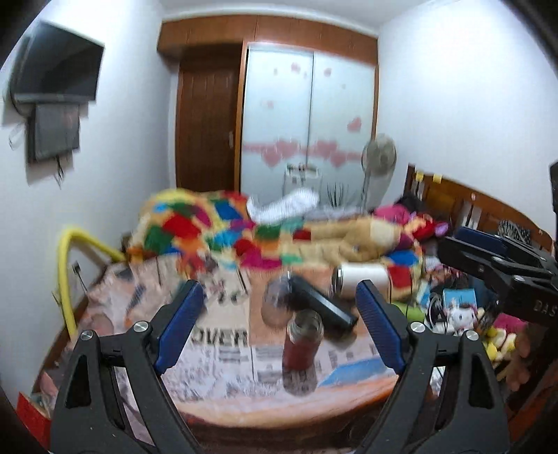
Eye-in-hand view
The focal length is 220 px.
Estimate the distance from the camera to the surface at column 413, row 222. 44.5 inches.
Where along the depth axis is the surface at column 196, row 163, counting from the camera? 106.1 inches.
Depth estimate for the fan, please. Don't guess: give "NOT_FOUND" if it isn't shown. 69.8 inches.
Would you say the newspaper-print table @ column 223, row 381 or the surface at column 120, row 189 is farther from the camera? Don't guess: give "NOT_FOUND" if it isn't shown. The surface at column 120, row 189.
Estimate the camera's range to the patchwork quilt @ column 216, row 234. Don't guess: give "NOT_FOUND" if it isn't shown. 38.5 inches.
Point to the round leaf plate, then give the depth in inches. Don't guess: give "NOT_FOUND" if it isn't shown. NOT_FOUND
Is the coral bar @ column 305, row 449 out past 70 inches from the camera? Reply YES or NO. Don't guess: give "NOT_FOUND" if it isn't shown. NOT_FOUND
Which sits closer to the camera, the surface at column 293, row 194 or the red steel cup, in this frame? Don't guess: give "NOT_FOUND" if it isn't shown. The red steel cup.
